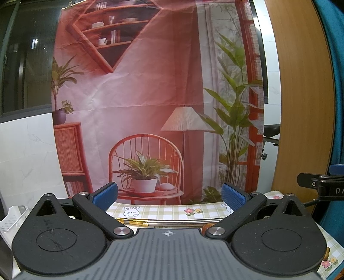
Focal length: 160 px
est. distance the surface at (246, 217) to the surface at (52, 66) (inches) ... 43
viewer distance to the surface at (159, 18) (inches) ... 26
the surface at (173, 83) distance from the surface at (159, 18) (inches) ... 16
distance camera to the surface at (111, 209) (inches) ... 27
the surface at (112, 96) → the surface at (215, 153) length (inches) ... 25
range to the surface at (173, 83) (inches) ... 30
the surface at (246, 217)/the surface at (112, 96) closer to camera ... surface at (246, 217)
depth reading for the surface at (52, 66) (inches) ... 27
